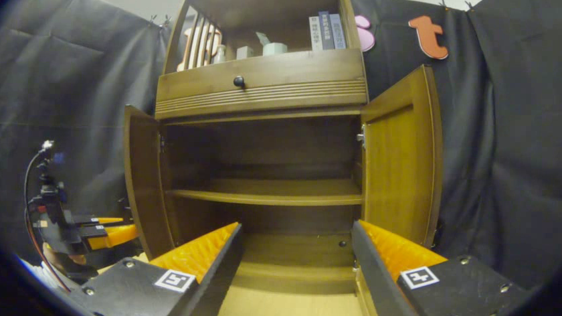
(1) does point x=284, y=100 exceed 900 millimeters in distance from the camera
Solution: No
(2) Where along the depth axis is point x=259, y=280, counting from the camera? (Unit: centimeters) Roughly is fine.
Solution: 59 centimeters
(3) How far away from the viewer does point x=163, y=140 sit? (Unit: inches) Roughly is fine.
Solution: 19 inches
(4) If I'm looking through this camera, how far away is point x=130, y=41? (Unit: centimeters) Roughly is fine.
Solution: 58 centimeters
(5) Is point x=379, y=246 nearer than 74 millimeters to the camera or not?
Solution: No
